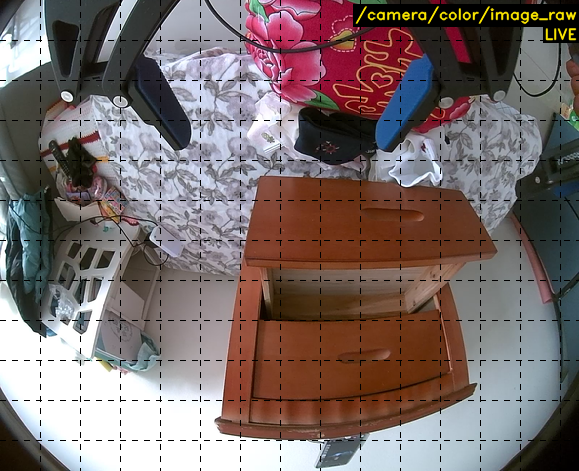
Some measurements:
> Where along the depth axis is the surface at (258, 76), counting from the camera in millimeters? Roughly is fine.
325 mm
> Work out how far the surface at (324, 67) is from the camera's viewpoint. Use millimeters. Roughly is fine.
177 mm
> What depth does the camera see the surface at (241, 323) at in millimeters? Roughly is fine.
360 mm
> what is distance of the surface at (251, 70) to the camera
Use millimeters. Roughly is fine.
316 mm
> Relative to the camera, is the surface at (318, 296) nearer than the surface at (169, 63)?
no
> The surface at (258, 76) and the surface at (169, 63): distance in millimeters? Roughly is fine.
181 mm
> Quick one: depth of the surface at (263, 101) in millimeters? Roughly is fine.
316 mm
